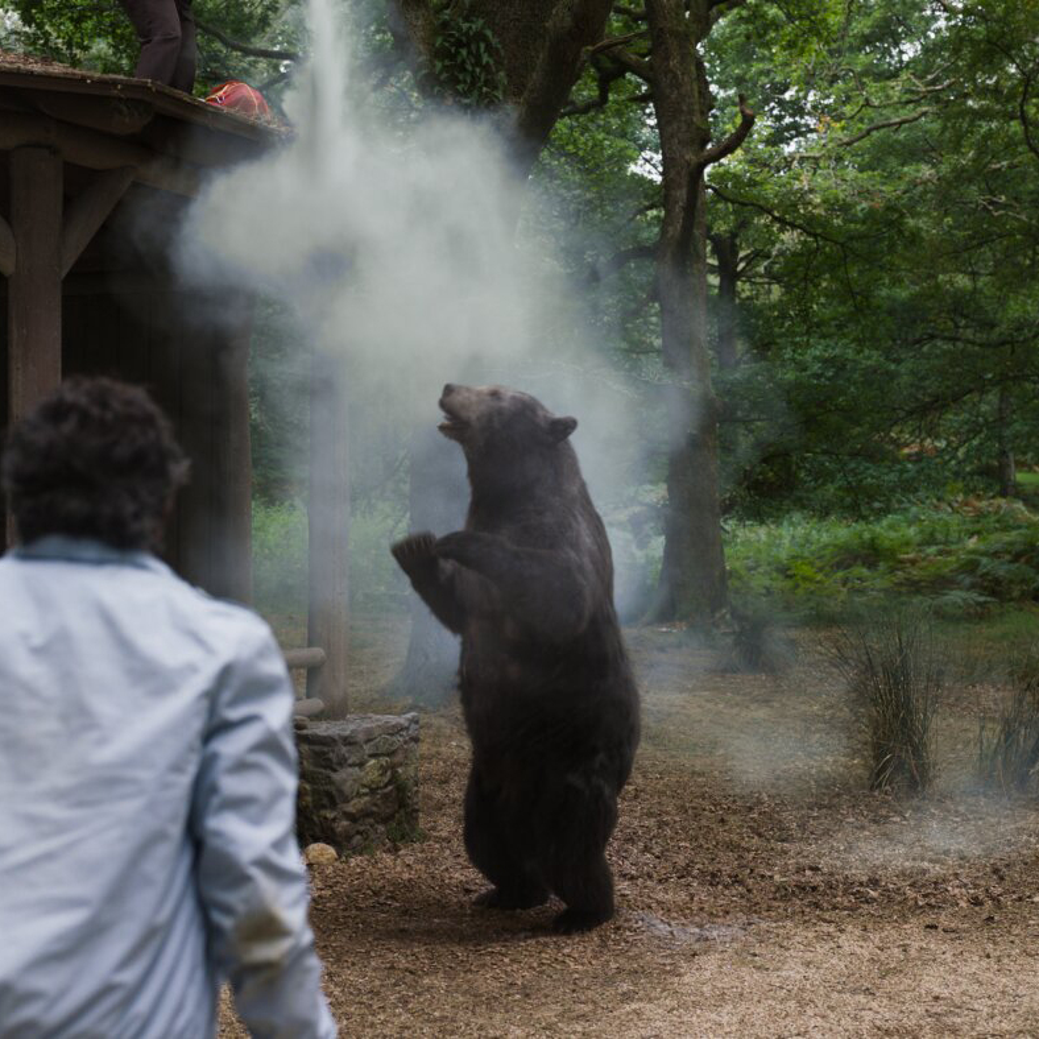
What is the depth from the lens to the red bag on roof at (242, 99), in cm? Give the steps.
Opposite edges: (208, 94), (272, 117)
Actual span parallel to the image plane ≈ 33.2 cm
Span in pixels = √((272 - 208)² + (117 - 94)²) = 68 px
Focal length ≈ 1380 px
Distance = focal length × actual span / span in pixels = 1380 × 33.2 / 68 = 673.8 cm
